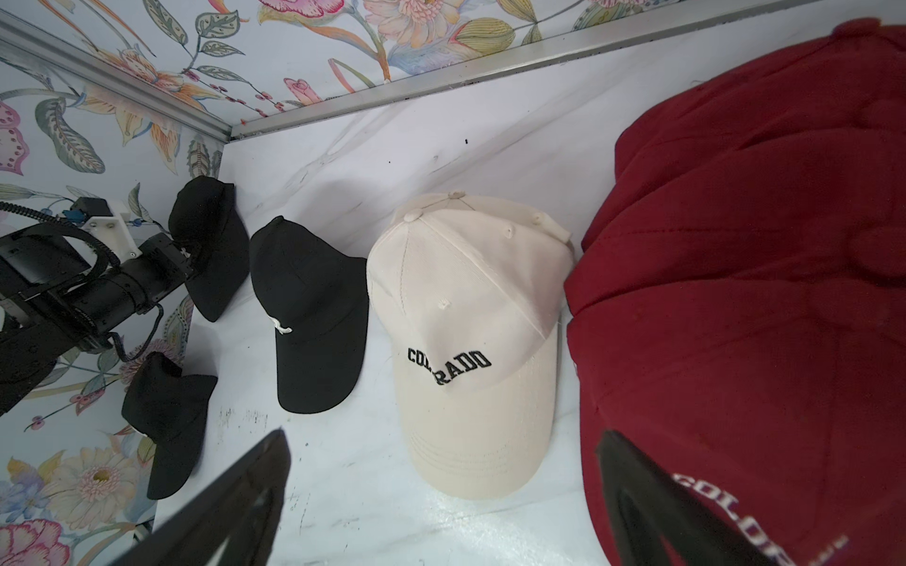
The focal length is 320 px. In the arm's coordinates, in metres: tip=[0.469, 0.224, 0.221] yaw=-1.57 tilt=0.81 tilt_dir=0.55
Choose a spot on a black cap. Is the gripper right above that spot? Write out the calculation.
Black cap: pixel (306, 279)
Spot straight below the gripper: (557, 382)
Error right in the image ≈ -0.235 m
Error up in the image ≈ 0.088 m
Image right, in the arm's axes = (cos(yaw), sin(yaw)) = (cos(-1.57), sin(-1.57)) = (0.001, -1.000)
Image up, in the arm's axes = (-sin(yaw), cos(yaw)) = (1.000, 0.001)
Move = error right × image right + error up × image up = -0.235 × (0.001, -1.000) + 0.088 × (1.000, 0.001) = (0.088, 0.235) m
Target = tip + move = (0.469, 0.224) + (0.088, 0.235) = (0.557, 0.459) m
Length of the move = √(0.088² + 0.235²) = 0.251 m
Lined up (within 0.02 m)? 0.251 ≥ 0.02, so no
